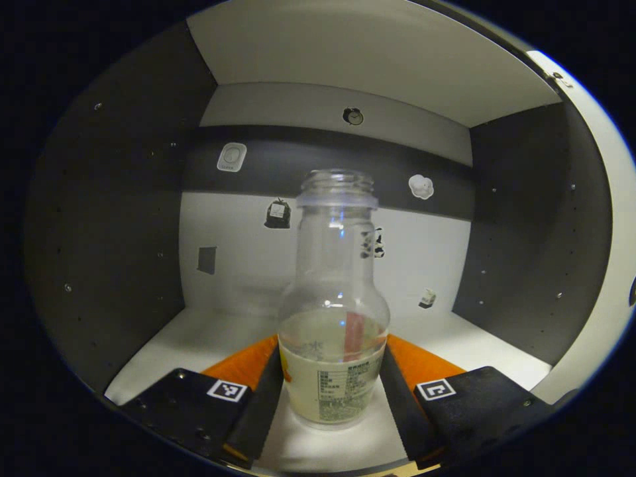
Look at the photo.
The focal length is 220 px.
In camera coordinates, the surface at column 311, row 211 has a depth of 10 centimeters.
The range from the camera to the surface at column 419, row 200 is 30 centimeters.
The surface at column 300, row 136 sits 27 centimeters from the camera.
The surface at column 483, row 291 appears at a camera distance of 26 centimeters.
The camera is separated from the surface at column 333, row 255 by 10 centimeters.
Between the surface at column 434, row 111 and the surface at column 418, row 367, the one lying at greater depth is the surface at column 434, row 111.
